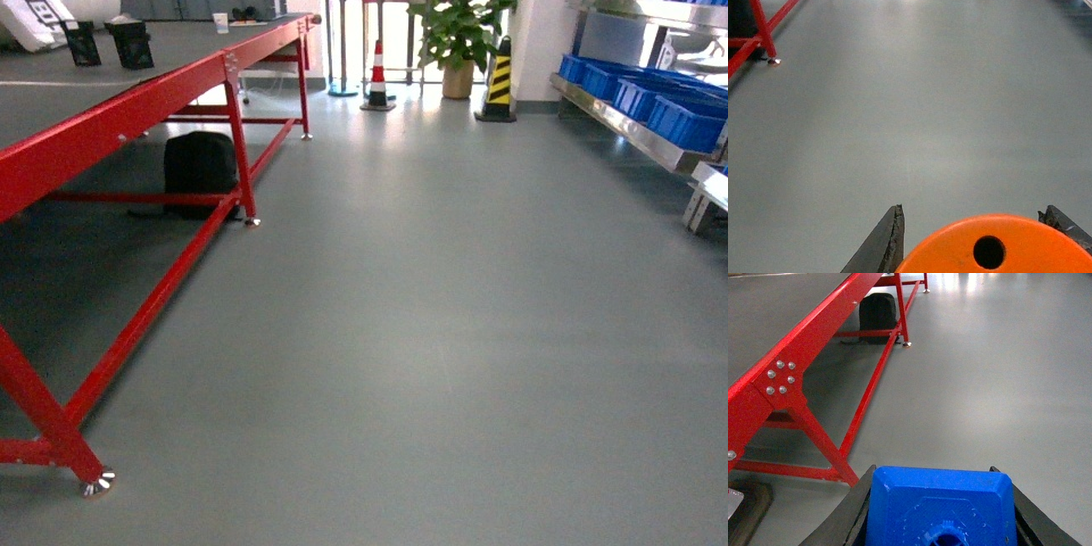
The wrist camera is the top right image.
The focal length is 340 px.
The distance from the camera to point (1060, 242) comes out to 6.2 cm.
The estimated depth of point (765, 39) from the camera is 202.4 cm.
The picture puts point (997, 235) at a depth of 6.3 cm.
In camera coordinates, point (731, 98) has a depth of 184.6 cm.
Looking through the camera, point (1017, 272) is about 6.0 cm away.
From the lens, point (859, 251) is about 7.9 cm away.
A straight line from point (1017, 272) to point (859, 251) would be 3.7 cm long.
